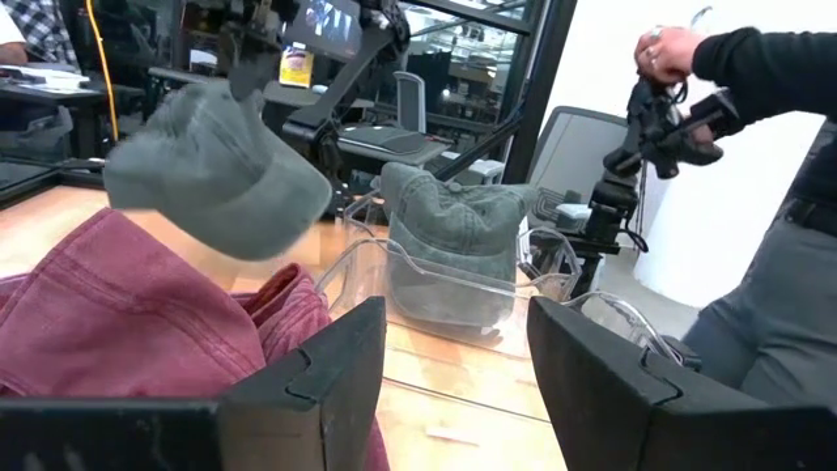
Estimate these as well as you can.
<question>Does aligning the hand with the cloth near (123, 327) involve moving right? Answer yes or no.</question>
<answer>No</answer>
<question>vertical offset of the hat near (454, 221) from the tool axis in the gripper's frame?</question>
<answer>Down: 3.2 inches</answer>
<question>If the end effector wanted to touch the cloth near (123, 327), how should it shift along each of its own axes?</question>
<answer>Left: 6.2 inches / down: 2.2 inches / forward: 3.2 inches</answer>
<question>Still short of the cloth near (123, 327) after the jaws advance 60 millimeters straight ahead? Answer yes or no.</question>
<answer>Yes</answer>
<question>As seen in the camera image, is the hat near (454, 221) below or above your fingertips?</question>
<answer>Above</answer>
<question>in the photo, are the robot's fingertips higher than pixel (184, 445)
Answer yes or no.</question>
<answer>Yes</answer>
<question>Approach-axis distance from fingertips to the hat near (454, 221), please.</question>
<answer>~13.2 inches</answer>
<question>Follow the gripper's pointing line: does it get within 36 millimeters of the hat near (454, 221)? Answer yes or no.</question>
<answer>No</answer>
